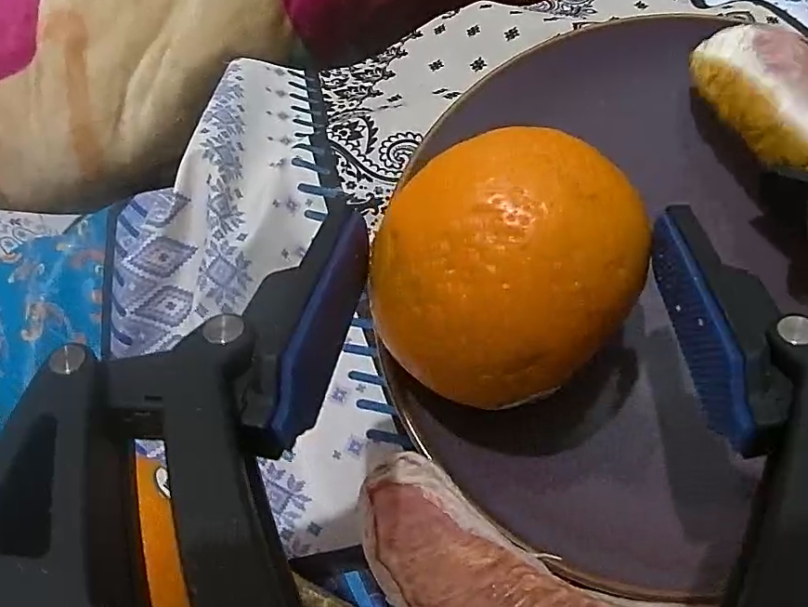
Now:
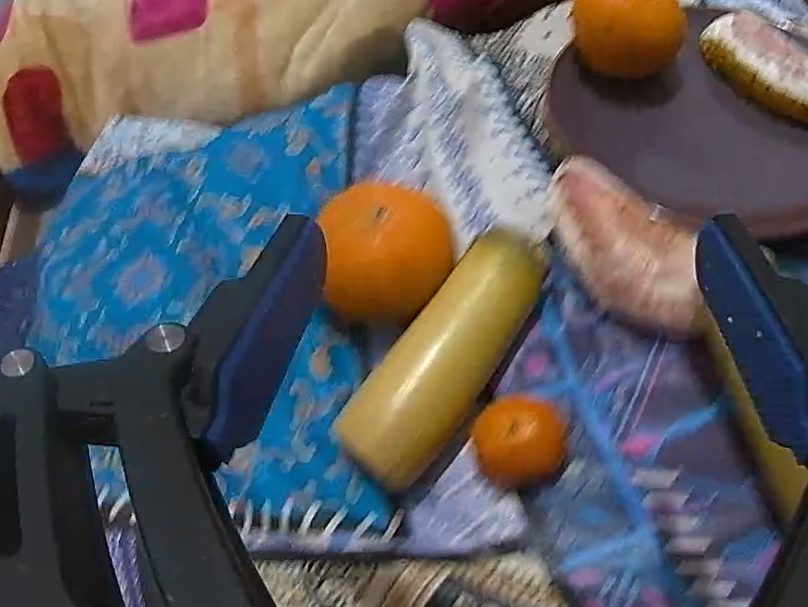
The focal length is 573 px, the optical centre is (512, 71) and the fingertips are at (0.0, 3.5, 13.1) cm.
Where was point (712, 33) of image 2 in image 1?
[720, 53]
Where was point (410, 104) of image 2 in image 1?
[180, 253]
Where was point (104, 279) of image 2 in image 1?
out of view
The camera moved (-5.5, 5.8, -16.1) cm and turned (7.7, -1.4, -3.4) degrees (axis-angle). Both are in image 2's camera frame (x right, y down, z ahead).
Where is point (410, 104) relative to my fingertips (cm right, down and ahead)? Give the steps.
Same point in image 1: (180, 253)
Lens distortion: too large to triangulate
Depth by eye ≈ 31.8 cm
Right of the camera = (x − centre x) × depth / focal length = (410 − 512) × 31.8 / 573 = -5.7 cm
Down from the camera = (y − centre y) × depth / focal length = (104 − 71) × 31.8 / 573 = 1.8 cm
From the fingertips = (right, down, depth) − fingertips = (-5.7, 1.8, 31.8) − (0.0, 3.5, 13.1) = (-5.7, -1.7, 18.7) cm
Between the fingers? no
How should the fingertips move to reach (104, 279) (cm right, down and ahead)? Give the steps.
Same point in image 1: out of view, so can't triangulate
Depth by eye ≈ 23.2 cm
Right of the camera ≈ -21.7 cm
Down from the camera ≈ 11.0 cm
From the fingertips = (right, down, depth) − fingertips = (-21.7, 11.0, 23.2) − (0.0, 3.5, 13.1) = (-21.7, 7.5, 10.1) cm
Between the fingers? no
